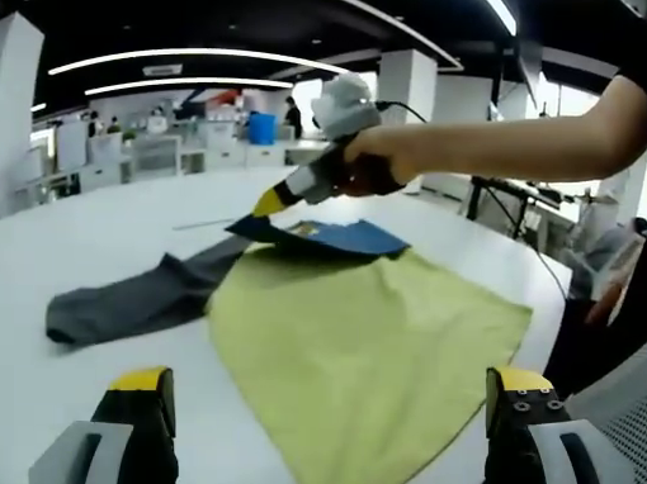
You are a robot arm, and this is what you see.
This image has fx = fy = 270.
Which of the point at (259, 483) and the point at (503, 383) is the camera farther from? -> point at (259, 483)
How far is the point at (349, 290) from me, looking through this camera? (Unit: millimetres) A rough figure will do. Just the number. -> 336
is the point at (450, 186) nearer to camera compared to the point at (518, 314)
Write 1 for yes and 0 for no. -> 0
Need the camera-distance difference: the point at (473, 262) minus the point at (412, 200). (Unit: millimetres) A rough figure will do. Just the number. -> -400
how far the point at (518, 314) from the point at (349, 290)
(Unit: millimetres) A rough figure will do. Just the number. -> 251
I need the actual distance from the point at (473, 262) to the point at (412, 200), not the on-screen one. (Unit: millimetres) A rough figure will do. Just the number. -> 437
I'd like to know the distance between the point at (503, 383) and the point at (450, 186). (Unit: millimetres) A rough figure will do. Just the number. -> 5300
